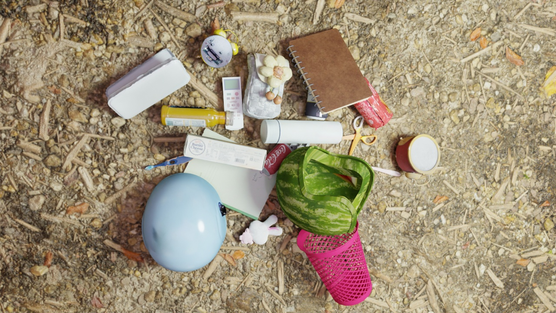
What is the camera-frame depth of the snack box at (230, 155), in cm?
105.9
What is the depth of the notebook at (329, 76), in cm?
108.6
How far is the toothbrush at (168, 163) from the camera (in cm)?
108.0
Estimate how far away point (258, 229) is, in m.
1.14
